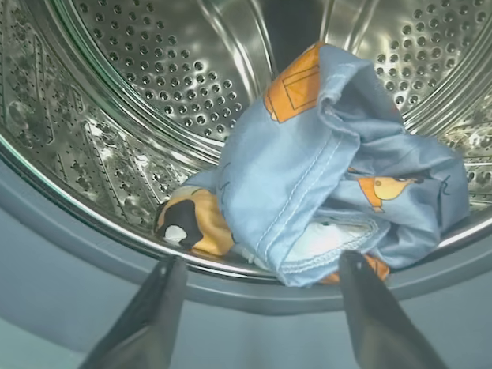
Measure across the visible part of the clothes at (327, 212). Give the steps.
Actual span ≈ 10.4 cm
Edges: (238, 122), (388, 273)
Apparent span = √((388 - 238)² + (273 - 122)²) = 213 px
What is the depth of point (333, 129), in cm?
15.9
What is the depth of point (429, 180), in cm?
17.8
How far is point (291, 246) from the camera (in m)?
0.162
